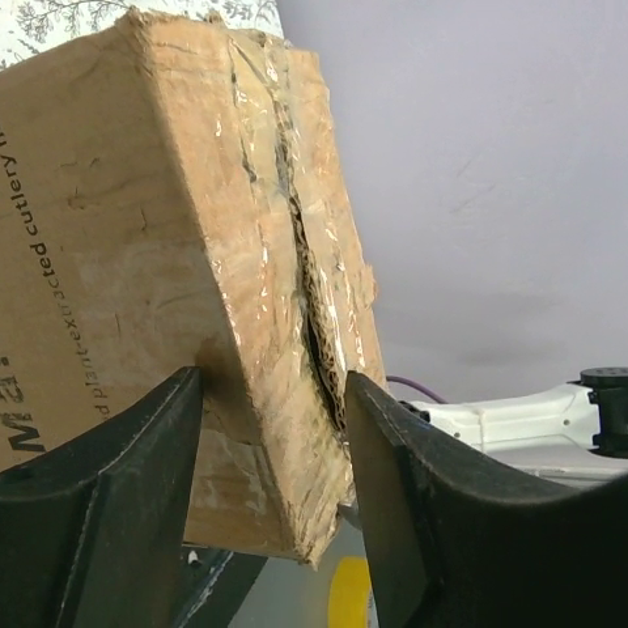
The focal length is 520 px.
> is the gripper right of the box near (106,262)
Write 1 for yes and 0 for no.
1
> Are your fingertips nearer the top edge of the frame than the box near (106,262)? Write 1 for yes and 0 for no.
0.
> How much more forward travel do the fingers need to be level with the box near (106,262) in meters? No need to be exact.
Along the gripper's pointing direction, the box near (106,262) lies ahead of the fingertips by 0.03 m.
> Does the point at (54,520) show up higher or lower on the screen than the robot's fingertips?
The point at (54,520) is lower in the shot.
